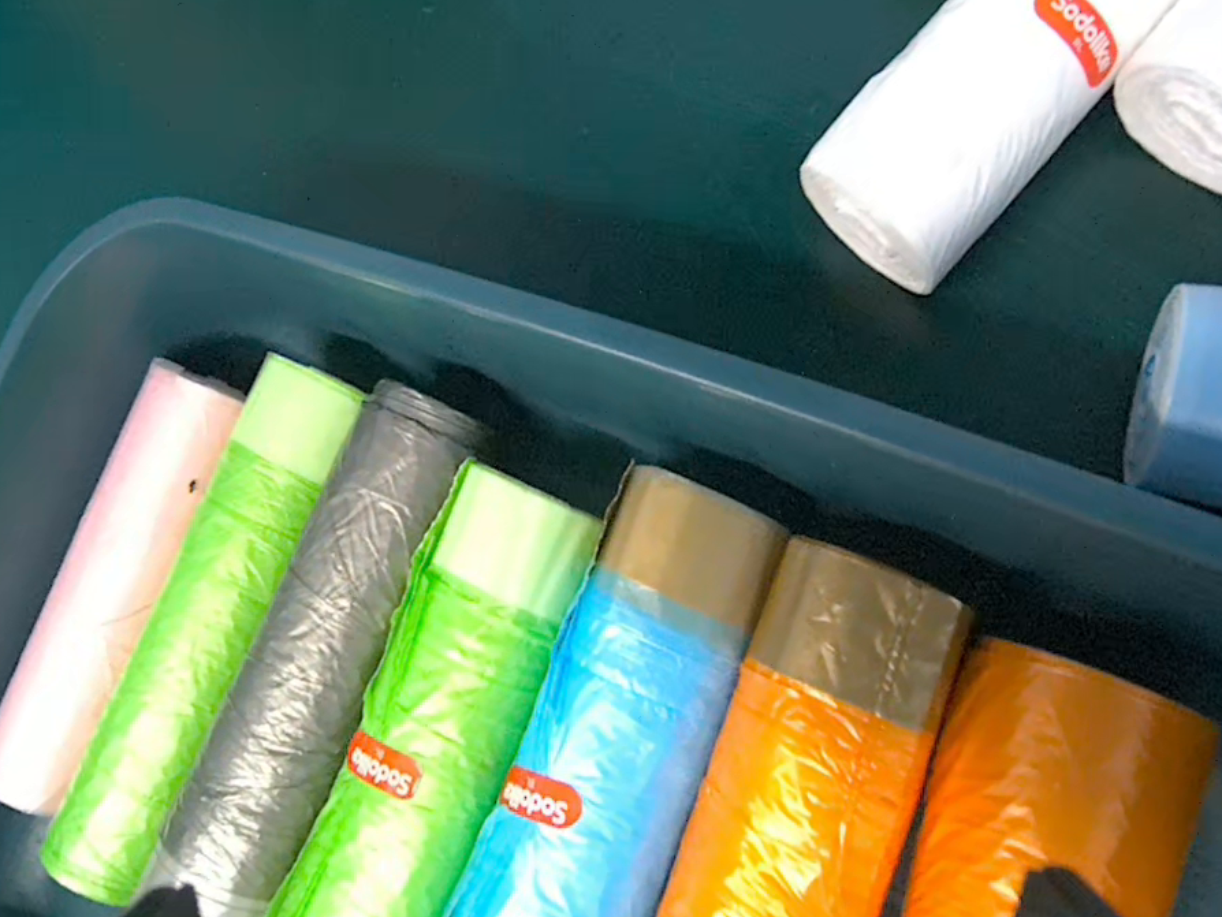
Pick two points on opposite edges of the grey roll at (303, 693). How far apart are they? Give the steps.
Physical size ≈ 3.3 cm
Opposite edges: (244, 666), (358, 719)
Apparent size = sqrt((358 - 244)^2 + (719 - 666)^2) = 126 px
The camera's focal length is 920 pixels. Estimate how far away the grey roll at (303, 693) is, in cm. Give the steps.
Distance = focal length * physical size / apparent size = 920 * 3.3 / 126 = 24.1 cm
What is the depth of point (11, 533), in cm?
27.9
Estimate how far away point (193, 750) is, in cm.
25.7
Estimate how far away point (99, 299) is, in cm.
27.5
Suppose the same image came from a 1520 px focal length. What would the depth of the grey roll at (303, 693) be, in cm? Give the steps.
Distance = focal length * physical size / apparent size = 1520 * 3.3 / 126 = 39.8 cm
